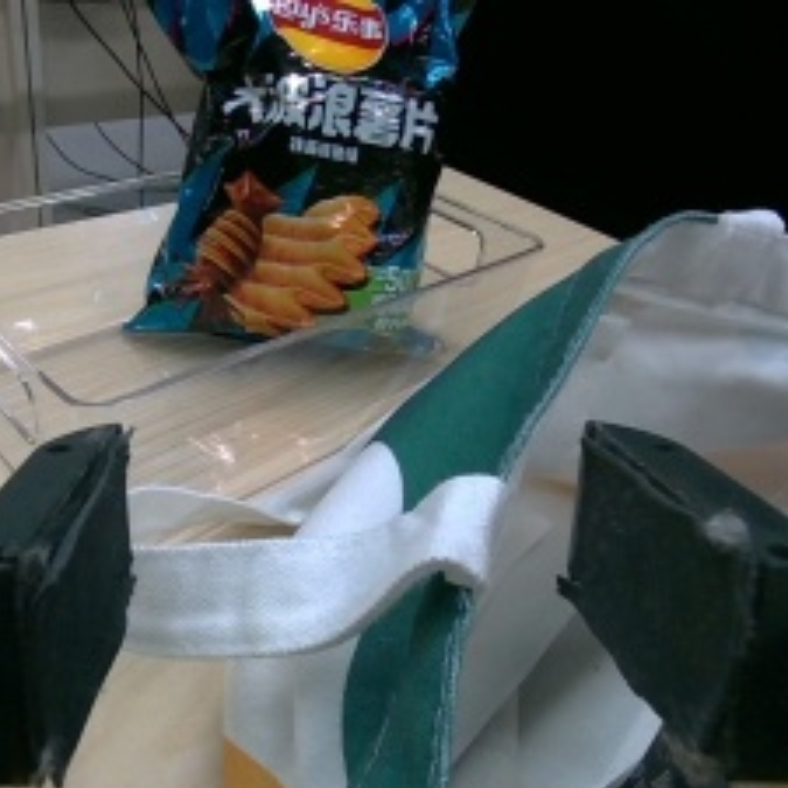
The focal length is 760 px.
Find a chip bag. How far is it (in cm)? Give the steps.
Location: (292, 246)
Edge pixels: (186, 157), (437, 176)
Size in pixels = sqrt((437 - 186)^2 + (176 - 157)^2) = 252 px
Physical size ≈ 12.0 cm
Depth = focal length * physical size / size in pixels = 760 * 12.0 / 252 = 36.2 cm
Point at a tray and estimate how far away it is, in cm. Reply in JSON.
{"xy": [236, 411], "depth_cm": 36.1}
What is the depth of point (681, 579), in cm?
7.8
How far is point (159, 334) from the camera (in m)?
0.412
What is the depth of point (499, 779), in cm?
22.8
